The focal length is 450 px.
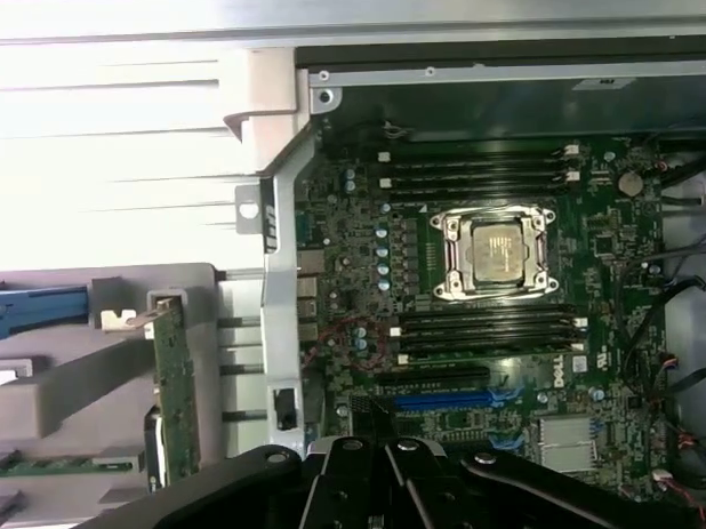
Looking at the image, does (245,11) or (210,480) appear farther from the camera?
(245,11)

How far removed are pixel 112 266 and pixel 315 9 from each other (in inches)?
10.68

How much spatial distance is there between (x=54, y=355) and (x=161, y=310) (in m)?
0.136

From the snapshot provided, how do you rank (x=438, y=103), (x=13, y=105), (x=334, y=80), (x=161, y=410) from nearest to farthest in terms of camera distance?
(x=334, y=80)
(x=438, y=103)
(x=161, y=410)
(x=13, y=105)

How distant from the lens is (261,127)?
0.208 metres

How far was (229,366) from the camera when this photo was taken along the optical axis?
377mm

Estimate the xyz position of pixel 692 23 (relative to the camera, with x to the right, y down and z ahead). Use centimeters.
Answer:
(28.6, -20.3, 38.0)

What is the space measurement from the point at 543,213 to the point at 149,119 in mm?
332

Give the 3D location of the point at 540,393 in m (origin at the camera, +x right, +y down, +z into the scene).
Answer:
(0.154, 0.106, 0.366)

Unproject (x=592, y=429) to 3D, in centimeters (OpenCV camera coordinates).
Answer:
(19.5, 13.4, 36.2)

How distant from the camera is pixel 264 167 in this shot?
0.689ft

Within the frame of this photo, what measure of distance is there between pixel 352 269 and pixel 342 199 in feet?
0.182

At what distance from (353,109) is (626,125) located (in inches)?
8.82

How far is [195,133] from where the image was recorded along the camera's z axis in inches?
14.68

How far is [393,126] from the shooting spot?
304mm

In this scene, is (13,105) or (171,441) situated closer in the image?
(171,441)

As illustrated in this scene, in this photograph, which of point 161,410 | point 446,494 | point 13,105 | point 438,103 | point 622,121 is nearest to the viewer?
point 446,494

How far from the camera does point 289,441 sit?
20.8cm

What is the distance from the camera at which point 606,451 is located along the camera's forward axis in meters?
0.368

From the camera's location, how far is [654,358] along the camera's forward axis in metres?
0.368

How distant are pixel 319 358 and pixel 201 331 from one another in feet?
0.332

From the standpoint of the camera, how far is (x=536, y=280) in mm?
358
